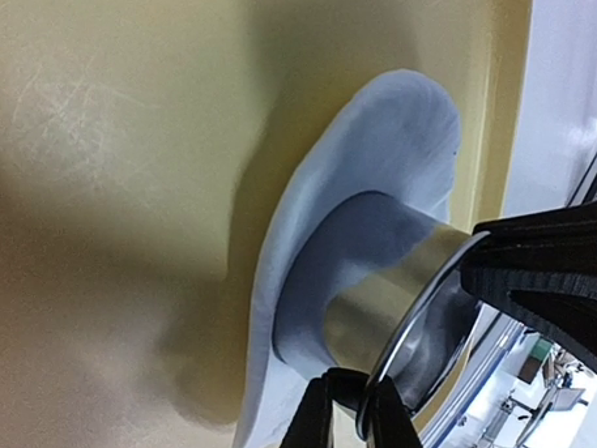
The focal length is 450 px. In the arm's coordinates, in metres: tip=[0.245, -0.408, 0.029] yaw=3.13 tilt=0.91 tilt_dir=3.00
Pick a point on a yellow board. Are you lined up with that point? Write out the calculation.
Yellow board: at (163, 22)
Where the gripper would land if lowered vertically: (311, 358)
Offset right in the picture ≈ -0.013 m
Offset up in the picture ≈ 0.081 m
Picture right, in the arm's axes = (cos(yaw), sin(yaw)) = (cos(3.13), sin(3.13)) = (-1.000, 0.012)
Picture up, in the arm's axes = (-sin(yaw), cos(yaw)) = (-0.012, -1.000)
Move = offset right × picture right + offset up × picture up = -0.013 × (-1.000, 0.012) + 0.081 × (-0.012, -1.000) = (0.012, -0.081) m
New position = tip + move = (0.245, -0.408) + (0.012, -0.081) = (0.257, -0.489) m
Distance to move = √(0.012² + (-0.081)²) = 0.082 m
Lined up (within 0.02 m)? 0.082 ≥ 0.02, so no
